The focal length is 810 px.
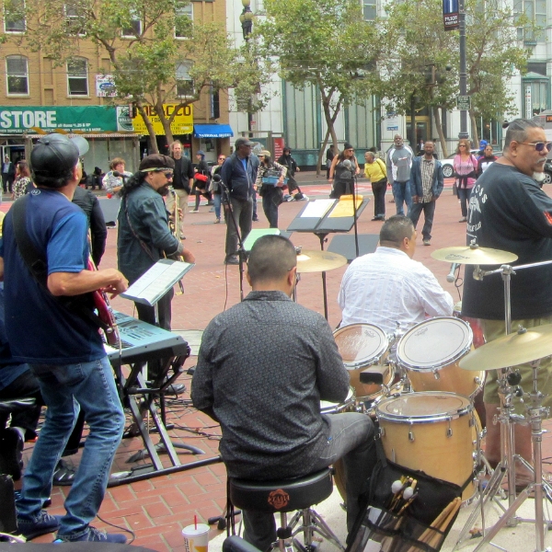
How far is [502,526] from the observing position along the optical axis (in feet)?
11.5

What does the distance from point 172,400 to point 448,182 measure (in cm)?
2693

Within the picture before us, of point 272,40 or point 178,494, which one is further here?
point 272,40

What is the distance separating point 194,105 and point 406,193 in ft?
82.9

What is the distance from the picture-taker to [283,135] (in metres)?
42.1

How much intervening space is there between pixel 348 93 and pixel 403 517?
36001 millimetres

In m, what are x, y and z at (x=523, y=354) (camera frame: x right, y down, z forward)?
(0.93, 0.30, 3.06)

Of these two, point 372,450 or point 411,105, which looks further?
point 411,105

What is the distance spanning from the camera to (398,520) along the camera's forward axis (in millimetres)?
3346

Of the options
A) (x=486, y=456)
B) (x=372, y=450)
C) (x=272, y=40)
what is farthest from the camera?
(x=272, y=40)

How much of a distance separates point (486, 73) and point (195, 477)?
38.0 m

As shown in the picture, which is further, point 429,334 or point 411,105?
point 411,105

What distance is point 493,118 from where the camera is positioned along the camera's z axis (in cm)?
4219

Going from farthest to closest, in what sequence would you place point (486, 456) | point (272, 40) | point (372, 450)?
1. point (272, 40)
2. point (486, 456)
3. point (372, 450)

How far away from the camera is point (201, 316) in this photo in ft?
28.7

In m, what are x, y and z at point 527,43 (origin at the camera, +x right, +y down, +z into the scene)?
(14.28, -13.18, 45.94)

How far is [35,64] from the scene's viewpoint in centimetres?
3619

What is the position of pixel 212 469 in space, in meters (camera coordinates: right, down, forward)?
(-0.37, 1.15, 4.80)

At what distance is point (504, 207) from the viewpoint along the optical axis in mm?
4051

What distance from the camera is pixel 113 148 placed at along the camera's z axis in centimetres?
3766

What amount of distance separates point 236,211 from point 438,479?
28.9ft

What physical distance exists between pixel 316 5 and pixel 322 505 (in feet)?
117

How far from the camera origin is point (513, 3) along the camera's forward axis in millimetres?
44438
